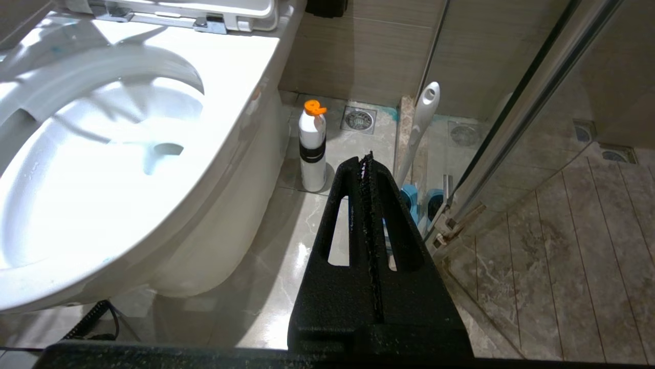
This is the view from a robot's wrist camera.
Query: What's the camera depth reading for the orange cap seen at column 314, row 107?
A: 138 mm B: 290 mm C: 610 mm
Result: C
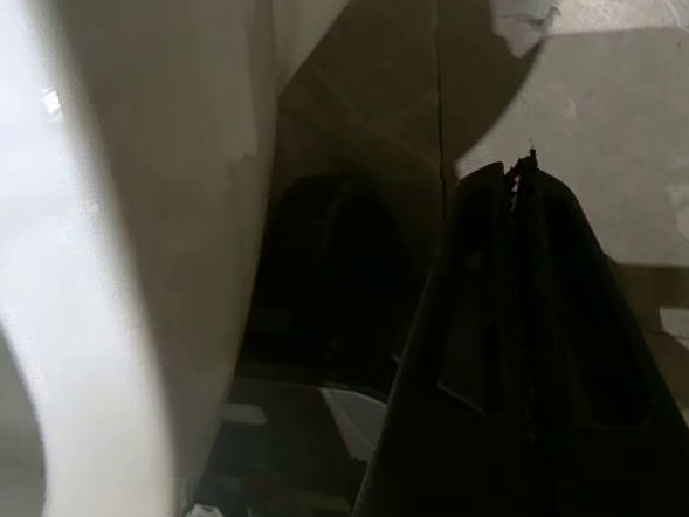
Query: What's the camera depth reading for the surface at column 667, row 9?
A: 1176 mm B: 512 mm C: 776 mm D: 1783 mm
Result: B
